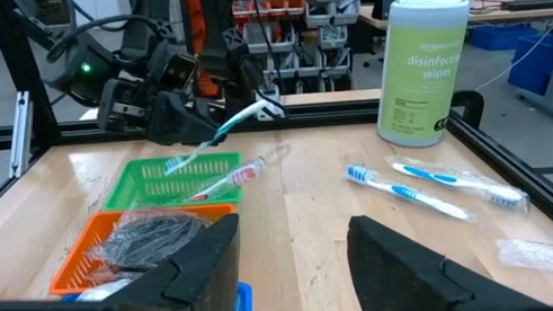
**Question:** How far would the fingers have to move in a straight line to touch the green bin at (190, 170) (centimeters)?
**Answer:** About 40.5 centimeters from the green bin at (190, 170).

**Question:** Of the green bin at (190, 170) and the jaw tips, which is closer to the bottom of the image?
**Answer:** The jaw tips are closer to the bottom edge than the green bin at (190, 170).

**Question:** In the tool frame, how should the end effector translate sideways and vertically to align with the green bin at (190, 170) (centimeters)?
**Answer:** You'd move 10.2 centimeters left and 12.5 centimeters down.

